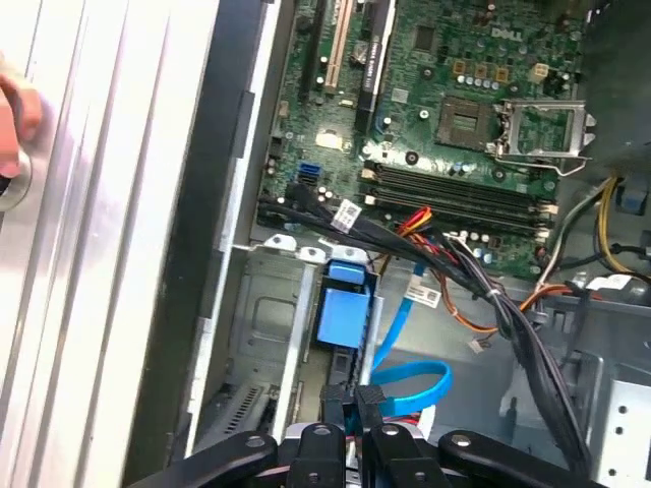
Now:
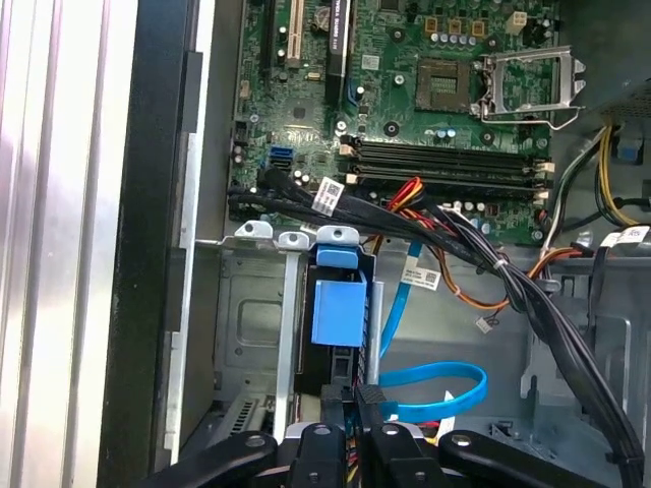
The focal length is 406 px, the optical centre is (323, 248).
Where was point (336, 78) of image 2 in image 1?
[365, 112]
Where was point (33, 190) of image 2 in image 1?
[87, 177]
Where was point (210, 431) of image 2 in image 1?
[218, 410]
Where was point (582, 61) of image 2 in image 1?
[594, 116]
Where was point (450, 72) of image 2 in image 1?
[471, 112]
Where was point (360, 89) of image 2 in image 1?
[387, 120]
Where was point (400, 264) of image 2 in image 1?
[405, 281]
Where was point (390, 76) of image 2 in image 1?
[416, 110]
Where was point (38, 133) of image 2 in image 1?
[97, 127]
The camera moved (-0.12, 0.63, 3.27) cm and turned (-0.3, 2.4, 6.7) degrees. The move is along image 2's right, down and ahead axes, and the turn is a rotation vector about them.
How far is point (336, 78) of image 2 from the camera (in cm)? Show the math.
In image 1: (365, 112)
Lens distortion: small
Corrected for the turn = (365, 112) rotated by (0.3, -2.4, -6.7) degrees = (332, 107)
Parallax in y = 107 - 78 = 29 px
Pixels from centre = 107 - 248 = -141 px
Depth = (focal length * move down - pixels from centre * move ahead) / parallax = (406 * 0.63 - (-141) * 3.27) / 29 = (255.78 - (-461.07)) / 29 = 716.85 / 29 = 24.7 cm
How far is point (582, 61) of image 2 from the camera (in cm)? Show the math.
In image 1: (594, 116)
Lens distortion: small
Corrected for the turn = (594, 116) rotated by (0.3, -2.4, -6.7) degrees = (554, 88)
Parallax in x = 554 - 582 = -28 px
Pixels from centre = 554 - 323 = 231 px
Depth = (focal length * move right - pixels from centre * move ahead) / parallax = (406 * (-0.12) - 231 * 3.27) / (-28) = (-48.72 - 755.37) / (-28) = -804.09 / (-28) = 28.7 cm
